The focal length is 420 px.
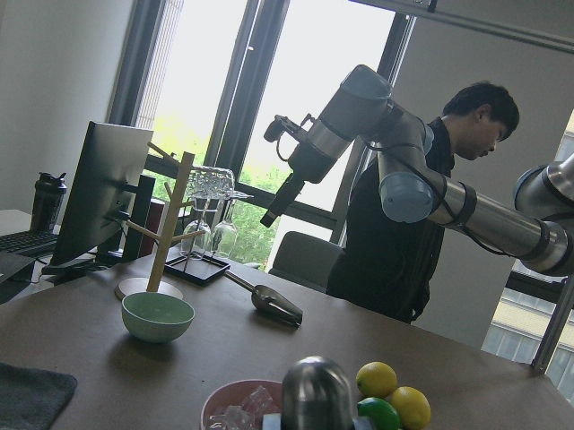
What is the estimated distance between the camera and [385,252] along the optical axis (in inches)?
54.35

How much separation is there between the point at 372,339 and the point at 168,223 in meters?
0.607

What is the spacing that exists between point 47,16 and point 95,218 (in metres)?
1.697

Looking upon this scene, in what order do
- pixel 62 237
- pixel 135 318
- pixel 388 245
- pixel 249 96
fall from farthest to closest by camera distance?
pixel 249 96 > pixel 388 245 > pixel 62 237 > pixel 135 318

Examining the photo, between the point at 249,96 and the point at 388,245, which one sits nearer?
the point at 388,245

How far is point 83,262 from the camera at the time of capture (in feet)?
3.841

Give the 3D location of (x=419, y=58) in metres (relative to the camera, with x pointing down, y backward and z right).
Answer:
(-0.863, -2.265, 0.716)

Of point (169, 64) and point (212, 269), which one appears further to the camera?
point (169, 64)

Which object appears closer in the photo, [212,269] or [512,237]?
[512,237]

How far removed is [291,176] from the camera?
0.740 meters

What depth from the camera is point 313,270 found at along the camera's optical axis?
7.402 ft

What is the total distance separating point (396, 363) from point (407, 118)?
1.932 ft

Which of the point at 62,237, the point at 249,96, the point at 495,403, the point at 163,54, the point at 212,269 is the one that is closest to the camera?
the point at 62,237

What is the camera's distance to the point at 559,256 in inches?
28.87

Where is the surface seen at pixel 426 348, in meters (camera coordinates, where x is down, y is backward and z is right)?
(0.364, -1.151, 0.383)

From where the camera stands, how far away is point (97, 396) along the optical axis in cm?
58.0

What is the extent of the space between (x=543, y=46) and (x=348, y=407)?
4.205 ft

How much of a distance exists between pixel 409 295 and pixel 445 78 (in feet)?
4.556

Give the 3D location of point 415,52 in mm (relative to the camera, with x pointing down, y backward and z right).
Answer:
(-898, -2267, 697)

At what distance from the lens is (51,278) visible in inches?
43.14

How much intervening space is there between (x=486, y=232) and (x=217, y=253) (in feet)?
2.606

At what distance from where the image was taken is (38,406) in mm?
513

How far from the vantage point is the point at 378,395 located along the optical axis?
0.782 m
